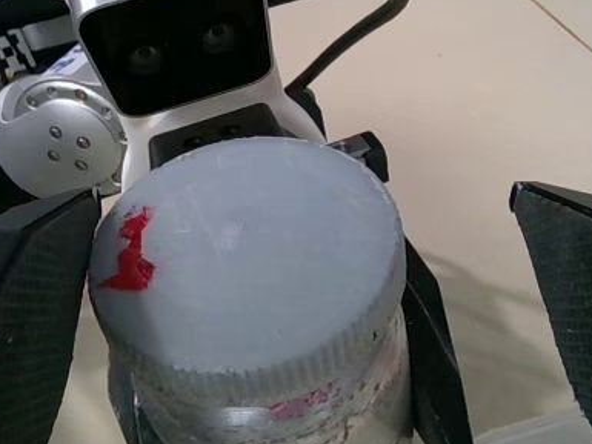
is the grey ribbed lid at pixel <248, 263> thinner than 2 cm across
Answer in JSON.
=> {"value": false}
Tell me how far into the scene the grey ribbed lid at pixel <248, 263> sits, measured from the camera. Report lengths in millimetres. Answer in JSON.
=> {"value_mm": 87}
